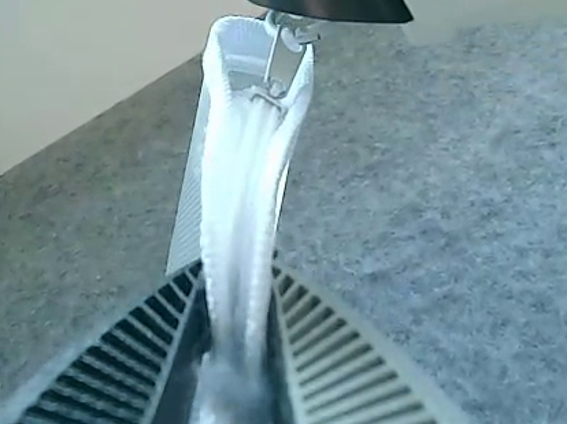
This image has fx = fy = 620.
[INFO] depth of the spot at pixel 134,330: 10.9 centimetres.
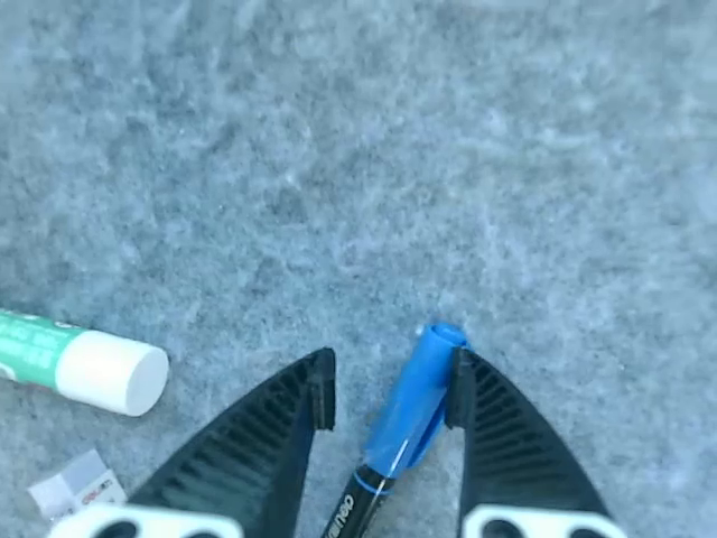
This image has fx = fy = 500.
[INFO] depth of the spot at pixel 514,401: 10.9 centimetres.
